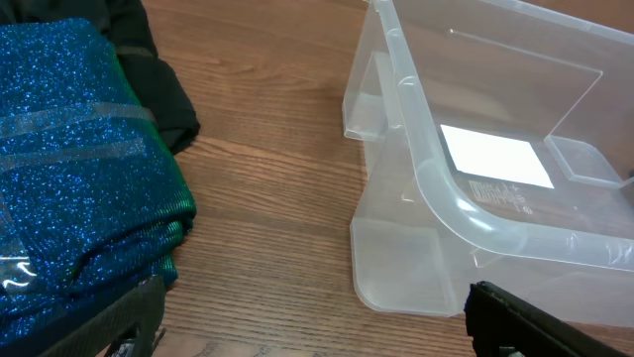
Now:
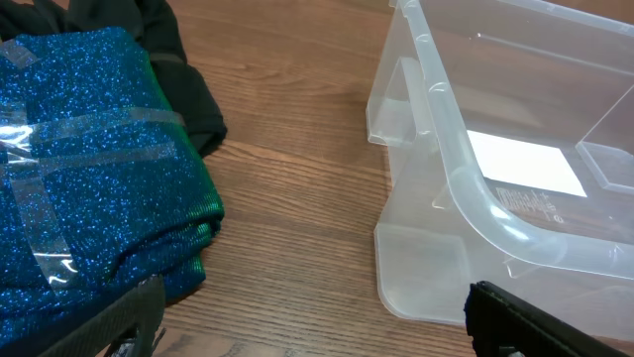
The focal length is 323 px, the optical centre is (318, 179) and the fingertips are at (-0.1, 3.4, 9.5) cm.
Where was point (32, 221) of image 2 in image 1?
out of view
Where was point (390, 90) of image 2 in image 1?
[365, 85]
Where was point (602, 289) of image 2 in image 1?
[564, 275]
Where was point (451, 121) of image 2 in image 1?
[419, 115]
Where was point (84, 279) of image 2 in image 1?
[44, 282]
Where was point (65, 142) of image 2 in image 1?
[23, 139]
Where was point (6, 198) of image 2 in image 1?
out of view
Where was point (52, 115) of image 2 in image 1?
[7, 110]
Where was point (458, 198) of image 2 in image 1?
[425, 191]
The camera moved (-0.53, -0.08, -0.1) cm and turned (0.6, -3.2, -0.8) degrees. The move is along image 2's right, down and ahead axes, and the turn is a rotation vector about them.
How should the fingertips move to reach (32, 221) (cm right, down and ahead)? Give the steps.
Match in image 1: out of view, so can't triangulate
Depth by eye ~ 16.0 cm
Right of the camera ~ -14.4 cm
Down from the camera ~ 2.1 cm
From the fingertips = (right, down, depth) - fingertips = (-14.4, 2.1, 16.0) - (-0.1, 3.4, 9.5) = (-14.3, -1.3, 6.5) cm
Is that point where the fingertips would close? no
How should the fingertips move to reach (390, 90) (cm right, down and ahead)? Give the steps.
Match in image 1: (365, 85)
Lens distortion: small
With the camera's turn undone = (365, 85) rotated by (-0.6, 3.2, 0.8) degrees = (385, 89)
Disparity in x = 385 - 390 = -5 px, too small to triangulate
Depth by eye ~ 29.6 cm
Right of the camera = (x - centre x) * depth / focal length = (390 - 318) * 29.6 / 323 = 6.6 cm
Down from the camera = (y - centre y) * depth / focal length = (90 - 179) * 29.6 / 323 = -8.2 cm
From the fingertips = (right, down, depth) - fingertips = (6.6, -8.2, 29.6) - (-0.1, 3.4, 9.5) = (6.7, -11.6, 20.1) cm
Is that point where the fingertips would close? no
